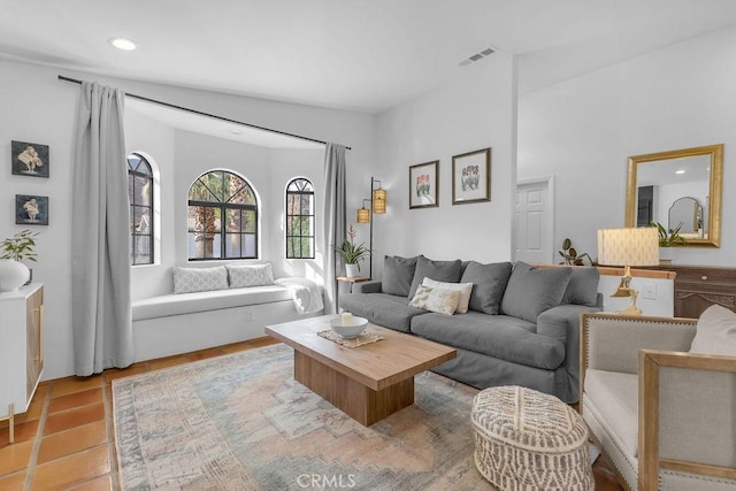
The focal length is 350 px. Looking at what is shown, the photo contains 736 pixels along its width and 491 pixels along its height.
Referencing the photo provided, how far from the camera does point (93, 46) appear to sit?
105 inches

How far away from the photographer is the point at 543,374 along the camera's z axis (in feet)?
7.29

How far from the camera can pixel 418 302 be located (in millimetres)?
3287

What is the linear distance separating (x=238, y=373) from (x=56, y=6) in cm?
282

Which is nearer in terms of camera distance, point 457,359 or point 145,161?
point 457,359

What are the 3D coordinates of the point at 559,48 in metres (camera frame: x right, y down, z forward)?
(1.81, -1.86, 3.29)

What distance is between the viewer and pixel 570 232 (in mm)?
4312

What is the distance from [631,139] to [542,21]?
199 cm

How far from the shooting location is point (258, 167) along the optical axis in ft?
16.0

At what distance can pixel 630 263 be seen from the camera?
78.9 inches

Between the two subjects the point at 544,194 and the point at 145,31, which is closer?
the point at 145,31

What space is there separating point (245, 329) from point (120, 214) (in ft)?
5.45

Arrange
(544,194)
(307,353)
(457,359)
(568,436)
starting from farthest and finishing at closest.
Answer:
1. (544,194)
2. (457,359)
3. (307,353)
4. (568,436)

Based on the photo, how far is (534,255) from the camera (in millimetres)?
4707

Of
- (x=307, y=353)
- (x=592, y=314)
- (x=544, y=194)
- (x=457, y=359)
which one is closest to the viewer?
(x=592, y=314)

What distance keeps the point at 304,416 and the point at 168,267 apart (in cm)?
280

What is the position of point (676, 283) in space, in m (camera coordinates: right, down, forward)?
(2.93, 0.36, 3.31)

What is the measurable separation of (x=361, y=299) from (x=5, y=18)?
135 inches

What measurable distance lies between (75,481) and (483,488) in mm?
1893

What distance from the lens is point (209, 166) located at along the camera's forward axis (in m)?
4.45

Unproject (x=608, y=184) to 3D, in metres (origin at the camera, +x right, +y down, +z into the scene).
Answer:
(2.78, -0.70, 4.02)

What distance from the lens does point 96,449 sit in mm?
1892

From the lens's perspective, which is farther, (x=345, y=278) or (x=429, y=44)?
(x=345, y=278)
